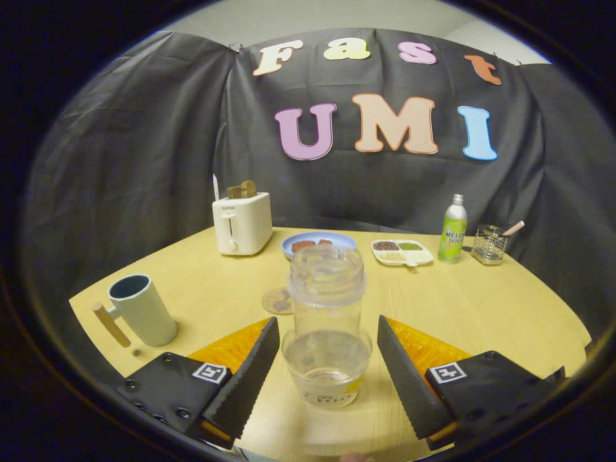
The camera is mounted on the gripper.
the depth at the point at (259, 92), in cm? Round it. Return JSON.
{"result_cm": 87}

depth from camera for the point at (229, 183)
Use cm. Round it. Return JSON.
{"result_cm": 104}

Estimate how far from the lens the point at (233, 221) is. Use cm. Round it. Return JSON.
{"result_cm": 54}

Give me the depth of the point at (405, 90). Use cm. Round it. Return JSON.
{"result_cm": 63}

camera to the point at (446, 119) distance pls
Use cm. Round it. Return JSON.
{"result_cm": 61}

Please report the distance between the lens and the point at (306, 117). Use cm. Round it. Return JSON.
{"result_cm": 83}

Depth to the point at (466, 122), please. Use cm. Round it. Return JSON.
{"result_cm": 57}

